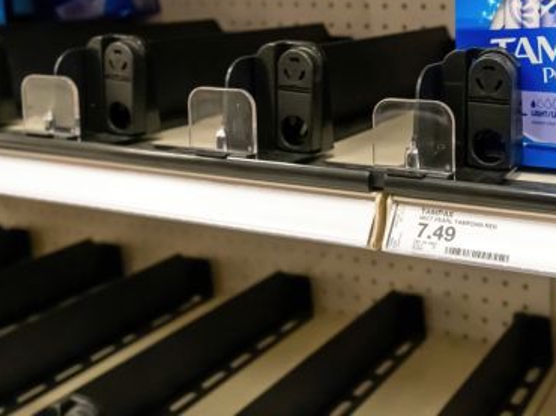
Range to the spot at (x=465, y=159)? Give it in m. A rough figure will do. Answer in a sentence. The distance between the lens and the spot at (x=465, y=159) is 0.78m.
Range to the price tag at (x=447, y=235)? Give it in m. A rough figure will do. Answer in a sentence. The distance between the lens and the price tag at (x=447, y=235) is 0.77m.
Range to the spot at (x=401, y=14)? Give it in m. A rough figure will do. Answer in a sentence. The distance between the lens and the spot at (x=401, y=14) is 1.14m.
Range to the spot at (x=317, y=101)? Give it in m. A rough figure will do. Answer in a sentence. The distance between the lens and the spot at (x=317, y=101) is 0.82m.
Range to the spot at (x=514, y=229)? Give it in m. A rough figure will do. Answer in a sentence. The distance between the lens and the spot at (x=514, y=229) is 0.75m.
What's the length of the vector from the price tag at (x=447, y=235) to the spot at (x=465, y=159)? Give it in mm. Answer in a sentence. Taking depth into account, the price tag at (x=447, y=235) and the spot at (x=465, y=159) are 44mm apart.
